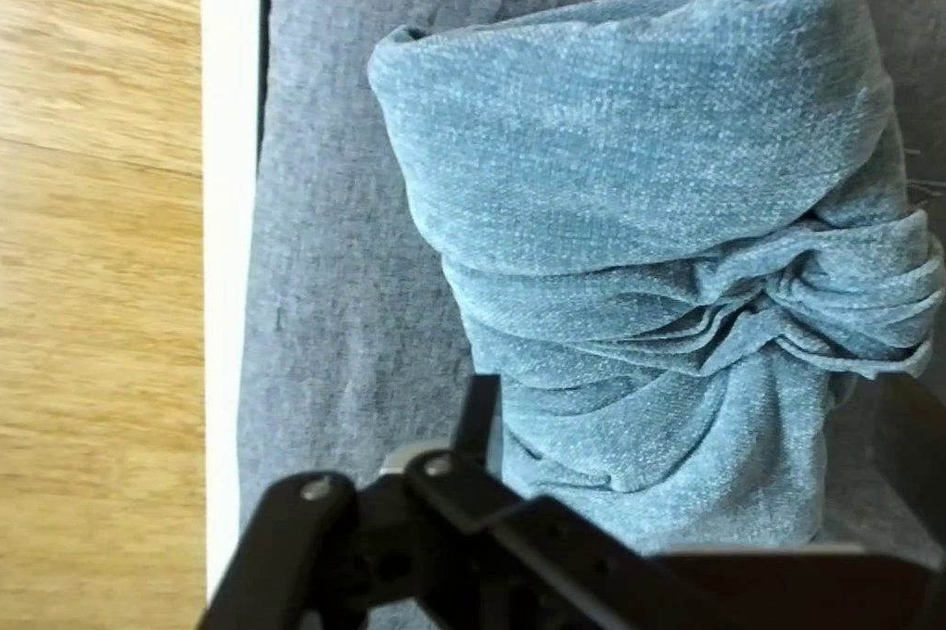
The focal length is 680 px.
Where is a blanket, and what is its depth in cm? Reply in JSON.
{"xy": [646, 152], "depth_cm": 31.5}
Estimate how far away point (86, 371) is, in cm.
102.0
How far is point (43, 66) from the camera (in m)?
0.856
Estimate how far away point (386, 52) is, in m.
0.334
